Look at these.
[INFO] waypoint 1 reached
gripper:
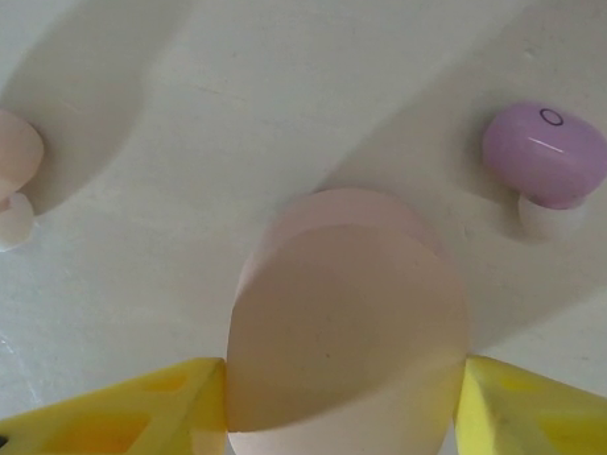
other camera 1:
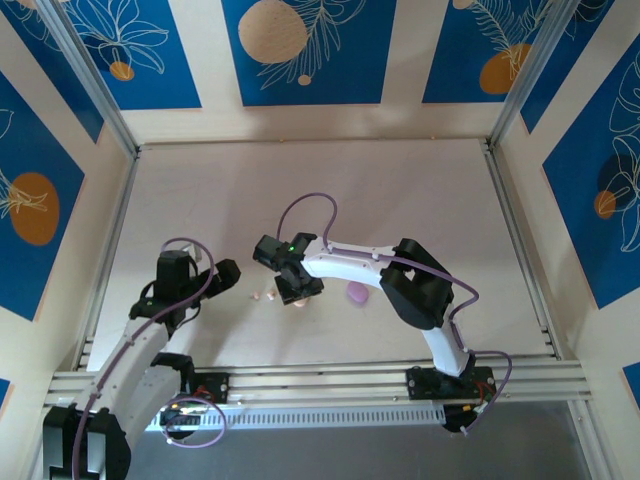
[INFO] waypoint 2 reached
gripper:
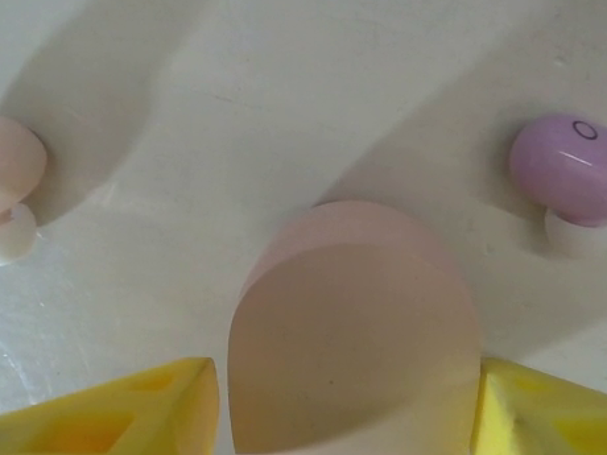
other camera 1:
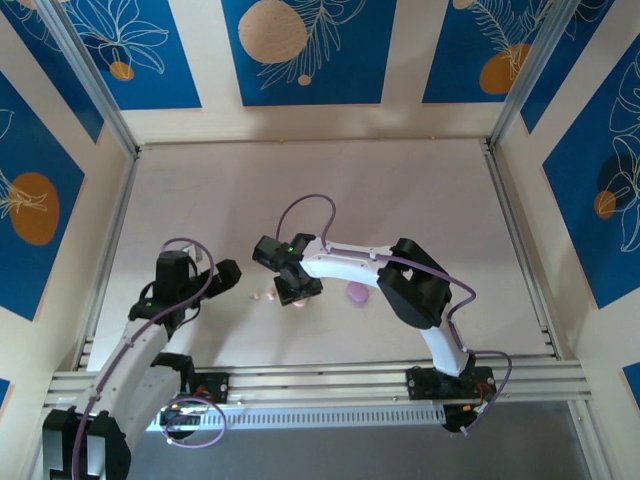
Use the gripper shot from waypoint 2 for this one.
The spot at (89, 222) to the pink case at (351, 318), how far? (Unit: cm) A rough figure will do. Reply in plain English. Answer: Around 6cm, point to point.
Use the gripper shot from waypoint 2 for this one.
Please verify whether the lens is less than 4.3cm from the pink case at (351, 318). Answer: nope
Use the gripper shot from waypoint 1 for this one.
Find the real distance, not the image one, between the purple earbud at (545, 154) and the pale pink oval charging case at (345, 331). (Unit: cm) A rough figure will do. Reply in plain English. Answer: About 4cm apart.
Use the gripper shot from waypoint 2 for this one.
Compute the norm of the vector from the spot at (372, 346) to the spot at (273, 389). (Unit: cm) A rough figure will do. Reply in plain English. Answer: Around 2cm.
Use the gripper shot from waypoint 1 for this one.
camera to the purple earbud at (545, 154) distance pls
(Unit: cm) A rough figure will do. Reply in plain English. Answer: Depth: 8cm.
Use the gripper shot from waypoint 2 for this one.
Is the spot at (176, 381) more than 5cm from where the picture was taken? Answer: yep
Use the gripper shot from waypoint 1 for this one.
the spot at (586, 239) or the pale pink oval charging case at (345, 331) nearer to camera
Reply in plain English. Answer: That's the pale pink oval charging case at (345, 331).
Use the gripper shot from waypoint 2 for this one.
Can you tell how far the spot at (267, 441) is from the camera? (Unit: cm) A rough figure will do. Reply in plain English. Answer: Close to 9cm.
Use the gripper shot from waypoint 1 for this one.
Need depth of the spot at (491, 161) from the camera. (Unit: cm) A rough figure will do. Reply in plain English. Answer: 9cm from the camera.
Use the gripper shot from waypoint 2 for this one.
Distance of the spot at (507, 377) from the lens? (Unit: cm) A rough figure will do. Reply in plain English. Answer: That's 8cm.
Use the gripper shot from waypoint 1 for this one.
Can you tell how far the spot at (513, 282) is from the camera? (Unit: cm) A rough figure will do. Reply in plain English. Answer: Approximately 11cm.
